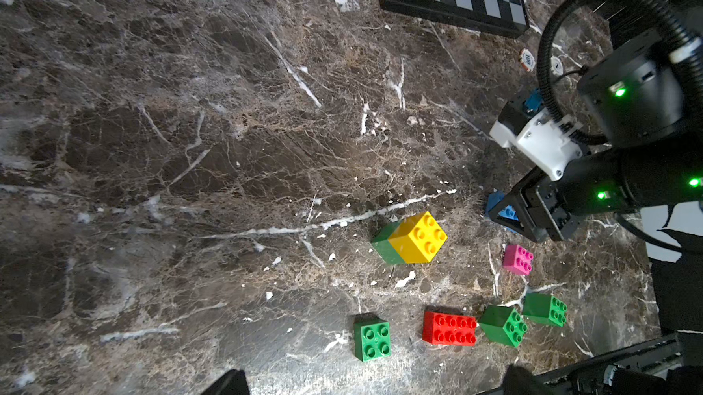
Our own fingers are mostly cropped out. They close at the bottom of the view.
Input: In this wrist-cam shot, is the green end brick at (503, 323) right of the fingers? Reply YES or NO.
Output: YES.
Input: Which side of the fingers is the pink brick at (518, 259) on, and how far over?
Output: Right: 20.5 centimetres.
Input: What is the separation between the fingertips and the yellow brick at (419, 237)?
Output: Roughly 14.8 centimetres.
Input: What's the approach distance from the fingertips to the green end brick at (503, 323)?
Output: Roughly 17.5 centimetres.
Input: fingertips to the pink brick at (518, 259), forward component along the tool axis only?
Output: Roughly 24.7 centimetres.
